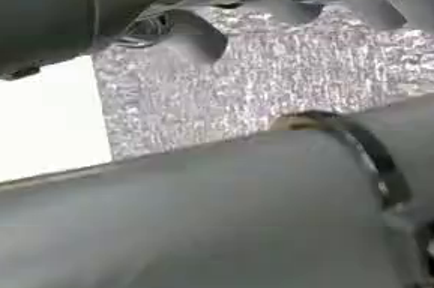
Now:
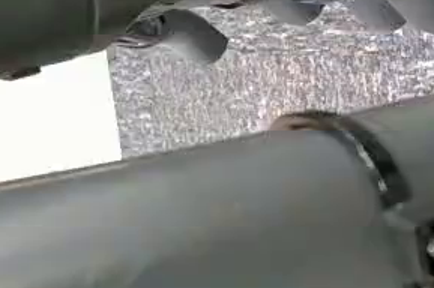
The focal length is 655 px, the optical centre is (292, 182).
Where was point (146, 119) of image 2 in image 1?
[133, 113]
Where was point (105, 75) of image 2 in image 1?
[90, 70]
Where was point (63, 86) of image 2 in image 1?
[50, 81]
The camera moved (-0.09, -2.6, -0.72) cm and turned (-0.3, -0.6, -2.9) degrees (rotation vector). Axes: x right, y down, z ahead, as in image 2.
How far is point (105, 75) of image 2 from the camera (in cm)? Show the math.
In image 1: (90, 70)
Lens distortion: small
Corrected for the turn = (90, 70) rotated by (0.3, 0.6, 2.9) degrees = (103, 57)
Parallax in y = 57 - 75 = -18 px
Pixels from centre = 57 - 182 = -125 px
Depth = (focal length · move down - pixels from centre · move ahead) / parallax = (655 · (-2.6) - (-125) · (-0.72)) / (-18) = (-1703 - 90) / (-18) = -1793 / (-18) = 99.6 cm
